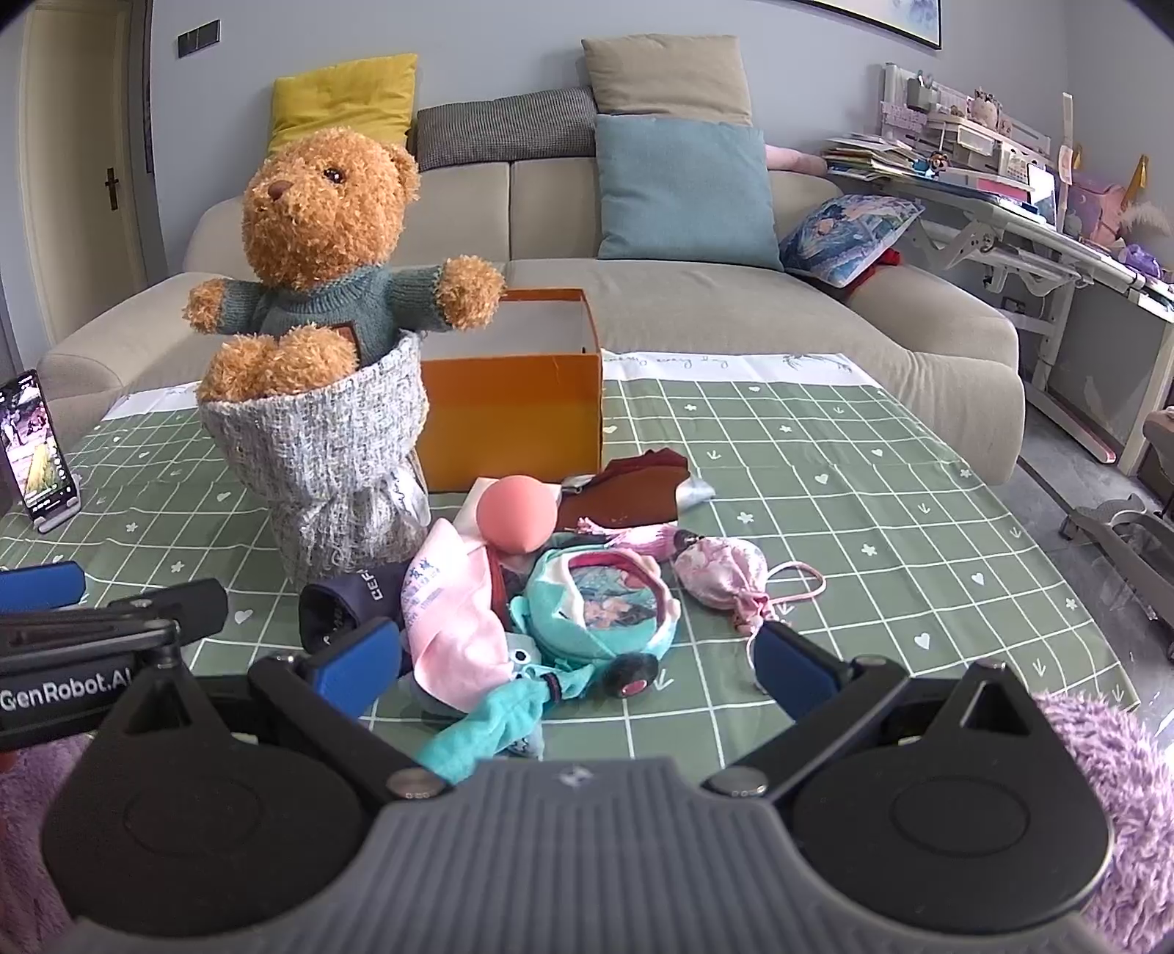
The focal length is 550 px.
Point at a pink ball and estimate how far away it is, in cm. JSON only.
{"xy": [515, 508], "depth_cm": 34.2}
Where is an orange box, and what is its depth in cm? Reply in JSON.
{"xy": [515, 389], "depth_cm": 39.7}
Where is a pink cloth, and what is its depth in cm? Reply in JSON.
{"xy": [458, 647], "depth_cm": 26.0}
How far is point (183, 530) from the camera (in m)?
0.40
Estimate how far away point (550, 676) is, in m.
0.27
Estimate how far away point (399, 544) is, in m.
0.34
